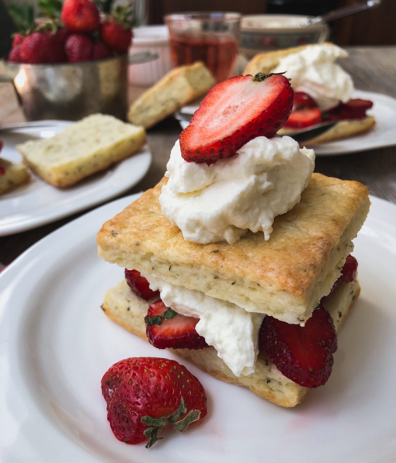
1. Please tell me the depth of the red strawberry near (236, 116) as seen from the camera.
Approx. 0.218 m.
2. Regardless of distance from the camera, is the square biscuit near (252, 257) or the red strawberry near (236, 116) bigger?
The square biscuit.
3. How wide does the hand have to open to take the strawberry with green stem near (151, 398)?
Approx. 0.033 m.
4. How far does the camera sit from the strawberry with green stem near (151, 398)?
Approx. 0.208 m.
